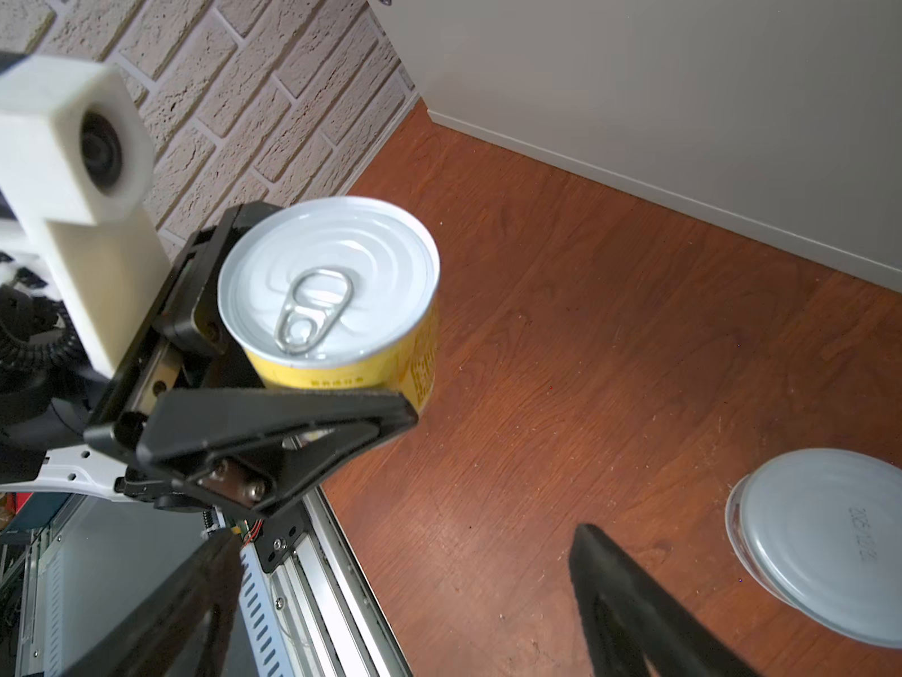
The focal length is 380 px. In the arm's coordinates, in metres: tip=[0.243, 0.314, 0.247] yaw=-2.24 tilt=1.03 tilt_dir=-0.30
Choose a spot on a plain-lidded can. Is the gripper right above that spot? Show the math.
Plain-lidded can: at (330, 273)
Going straight down, the gripper lands at: (571, 534)
Offset right in the image ≈ -0.021 m
Offset up in the image ≈ 0.078 m
Image right, in the arm's axes = (cos(yaw), sin(yaw)) = (cos(-2.24), sin(-2.24)) = (-0.620, -0.784)
Image up, in the arm's axes = (-sin(yaw), cos(yaw)) = (0.784, -0.620)
Move = offset right × image right + offset up × image up = -0.021 × (-0.620, -0.784) + 0.078 × (0.784, -0.620) = (0.074, -0.032) m
Goal = tip + move = (0.243, 0.314) + (0.074, -0.032) = (0.317, 0.282) m
Length of the move = √(0.074² + (-0.032)²) = 0.081 m
Lined up (within 0.02 m)? 0.081 ≥ 0.02, so no
